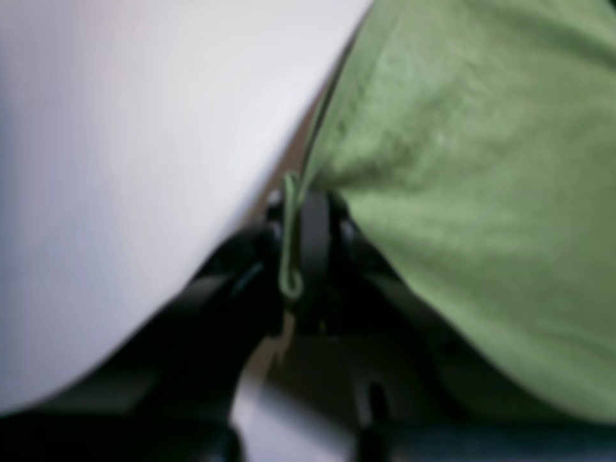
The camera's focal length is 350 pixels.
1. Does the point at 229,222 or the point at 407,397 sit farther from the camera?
It would be the point at 229,222.
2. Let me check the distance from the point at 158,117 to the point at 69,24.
Close to 7.1cm.
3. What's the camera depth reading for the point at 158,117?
The depth is 18.9cm.
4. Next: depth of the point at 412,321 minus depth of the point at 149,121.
Something like -12.1cm.
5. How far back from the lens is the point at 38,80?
About 17.8cm from the camera.
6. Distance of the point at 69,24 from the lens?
The camera is 18.8cm from the point at 69,24.
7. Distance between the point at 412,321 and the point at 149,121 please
Best guess: 17.8cm.
